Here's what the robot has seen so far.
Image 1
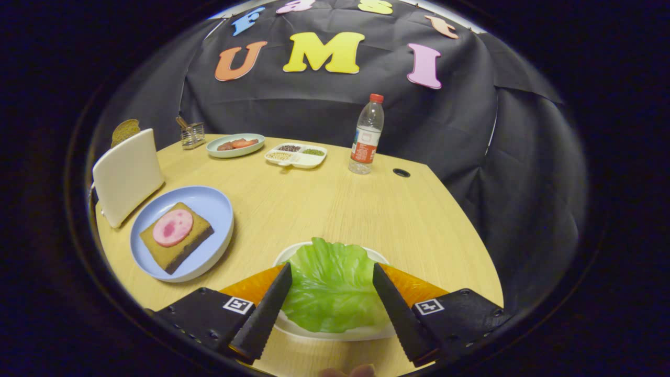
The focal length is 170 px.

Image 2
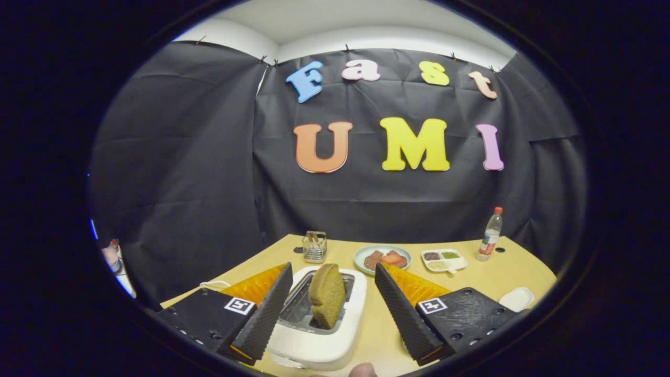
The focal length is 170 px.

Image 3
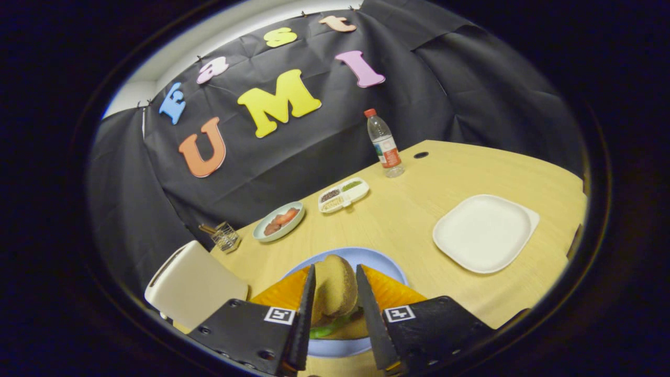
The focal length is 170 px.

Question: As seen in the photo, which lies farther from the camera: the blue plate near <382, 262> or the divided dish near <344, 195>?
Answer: The divided dish.

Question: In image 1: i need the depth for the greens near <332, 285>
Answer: 5.4 inches.

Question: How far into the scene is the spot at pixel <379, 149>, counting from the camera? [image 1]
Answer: 29.0 inches.

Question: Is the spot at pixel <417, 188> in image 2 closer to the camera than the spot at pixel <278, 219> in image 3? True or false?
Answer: False.

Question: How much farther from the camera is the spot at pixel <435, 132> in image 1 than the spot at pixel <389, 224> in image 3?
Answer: 12.8 inches.

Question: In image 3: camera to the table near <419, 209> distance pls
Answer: 12.4 inches.

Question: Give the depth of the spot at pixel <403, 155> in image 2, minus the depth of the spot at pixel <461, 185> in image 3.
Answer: 17.7 inches.

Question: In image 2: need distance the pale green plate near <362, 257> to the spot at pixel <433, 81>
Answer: 44.1 inches.

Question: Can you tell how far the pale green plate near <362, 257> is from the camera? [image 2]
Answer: 21.5 inches.

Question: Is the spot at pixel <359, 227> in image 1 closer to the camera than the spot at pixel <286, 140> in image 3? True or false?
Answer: True.

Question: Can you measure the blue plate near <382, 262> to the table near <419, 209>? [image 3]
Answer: 6.5 inches.

